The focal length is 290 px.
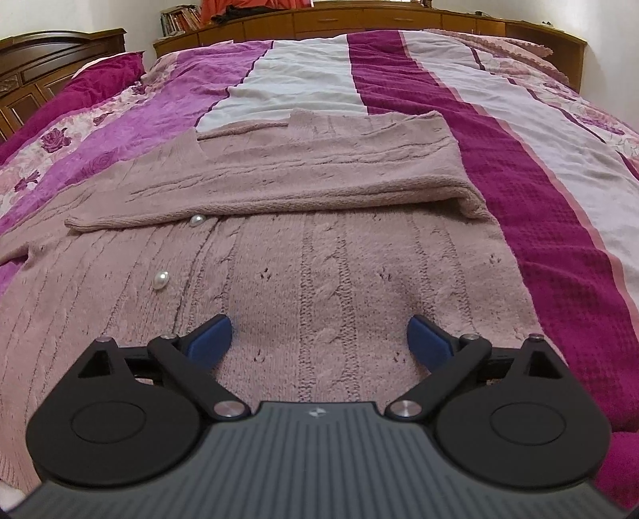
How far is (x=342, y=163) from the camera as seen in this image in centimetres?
26.1

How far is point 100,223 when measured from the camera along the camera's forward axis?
0.790 ft

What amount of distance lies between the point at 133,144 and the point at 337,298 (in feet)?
1.546

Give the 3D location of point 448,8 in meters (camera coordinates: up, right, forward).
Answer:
(2.200, 1.191, 1.867)

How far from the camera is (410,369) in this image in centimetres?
12.2

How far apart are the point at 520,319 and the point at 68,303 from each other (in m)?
0.301

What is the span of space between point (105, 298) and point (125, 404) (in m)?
0.162

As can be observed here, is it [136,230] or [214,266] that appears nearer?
[214,266]

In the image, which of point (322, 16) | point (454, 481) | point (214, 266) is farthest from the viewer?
point (322, 16)

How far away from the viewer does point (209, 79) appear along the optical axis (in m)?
0.751

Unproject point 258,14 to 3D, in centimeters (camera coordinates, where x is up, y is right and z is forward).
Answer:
(181.8, -46.6, 176.3)

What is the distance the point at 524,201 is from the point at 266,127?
1.037 ft

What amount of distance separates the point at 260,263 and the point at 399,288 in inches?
3.25

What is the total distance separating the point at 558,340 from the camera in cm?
11.9

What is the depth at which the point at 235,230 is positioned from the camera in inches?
8.06

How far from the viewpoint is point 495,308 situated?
135mm

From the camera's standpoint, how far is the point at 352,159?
0.858 feet

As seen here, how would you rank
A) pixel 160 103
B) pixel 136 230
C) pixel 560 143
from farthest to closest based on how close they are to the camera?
pixel 160 103 → pixel 560 143 → pixel 136 230

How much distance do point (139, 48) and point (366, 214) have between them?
2.580 metres

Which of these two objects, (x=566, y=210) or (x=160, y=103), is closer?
(x=566, y=210)

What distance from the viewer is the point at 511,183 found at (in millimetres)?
224

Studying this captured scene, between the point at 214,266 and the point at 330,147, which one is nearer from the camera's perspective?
the point at 214,266

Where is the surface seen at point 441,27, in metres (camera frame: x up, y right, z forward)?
(1.754, 0.977, 1.730)
